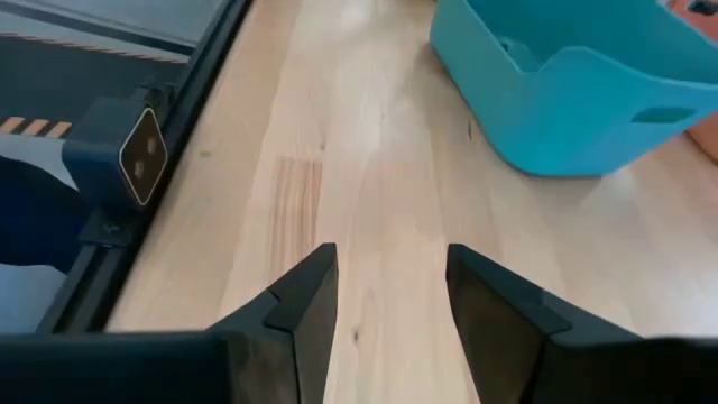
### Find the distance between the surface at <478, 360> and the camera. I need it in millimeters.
89 millimeters

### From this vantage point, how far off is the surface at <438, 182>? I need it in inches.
11.8 inches

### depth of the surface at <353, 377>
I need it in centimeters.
19.0 centimeters

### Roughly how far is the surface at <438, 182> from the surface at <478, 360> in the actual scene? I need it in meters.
0.220 meters

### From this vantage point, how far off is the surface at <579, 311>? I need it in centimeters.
6.7 centimeters

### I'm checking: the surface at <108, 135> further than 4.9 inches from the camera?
Yes

